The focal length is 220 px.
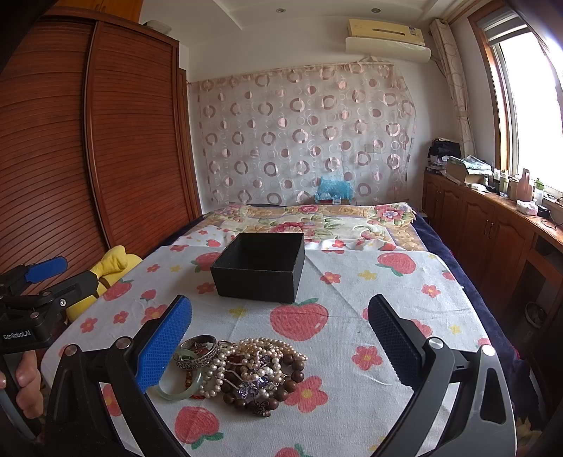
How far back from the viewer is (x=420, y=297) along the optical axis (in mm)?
275

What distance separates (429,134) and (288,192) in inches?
65.24

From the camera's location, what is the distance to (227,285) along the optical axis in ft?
1.052

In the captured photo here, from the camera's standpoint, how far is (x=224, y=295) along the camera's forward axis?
0.333 m

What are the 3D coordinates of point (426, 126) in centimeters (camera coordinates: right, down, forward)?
(147.4, -112.2, 161.4)

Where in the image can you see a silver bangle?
(197, 353)

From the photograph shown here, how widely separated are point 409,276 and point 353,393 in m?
0.238

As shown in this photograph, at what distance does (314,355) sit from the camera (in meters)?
0.222

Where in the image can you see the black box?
(262, 267)

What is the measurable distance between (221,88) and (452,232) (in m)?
2.612

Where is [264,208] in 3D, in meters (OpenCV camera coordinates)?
(-0.122, -0.210, 1.589)

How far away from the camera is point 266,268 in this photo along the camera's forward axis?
1.295 ft

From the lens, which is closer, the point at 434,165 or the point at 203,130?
the point at 434,165

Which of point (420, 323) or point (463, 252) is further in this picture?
point (463, 252)

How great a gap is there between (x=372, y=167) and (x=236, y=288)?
80.04 inches

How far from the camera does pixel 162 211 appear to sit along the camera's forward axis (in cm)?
115.2

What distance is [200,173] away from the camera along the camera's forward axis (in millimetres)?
2293

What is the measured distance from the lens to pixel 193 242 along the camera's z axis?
1.044 metres

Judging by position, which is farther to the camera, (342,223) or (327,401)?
(342,223)
